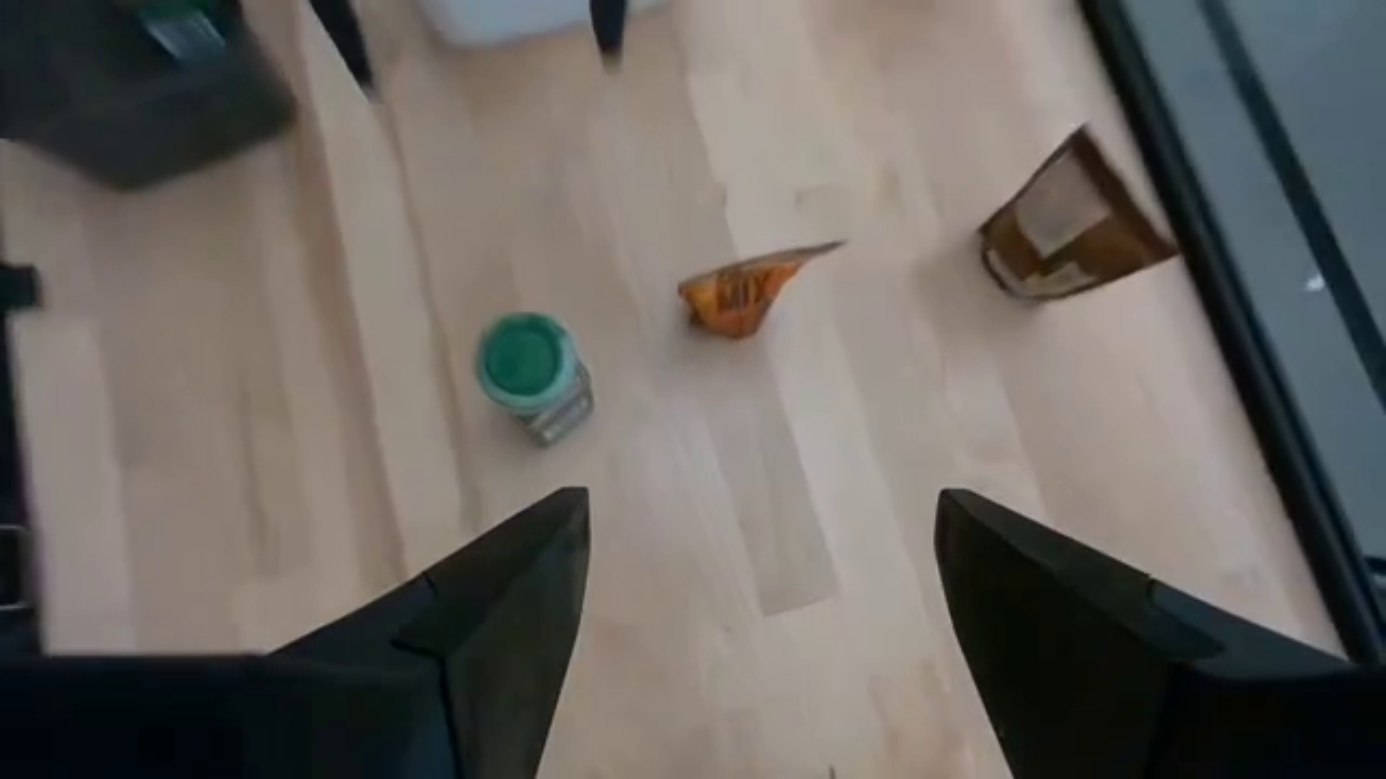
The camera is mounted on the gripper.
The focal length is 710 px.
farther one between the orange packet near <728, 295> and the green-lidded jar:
the orange packet
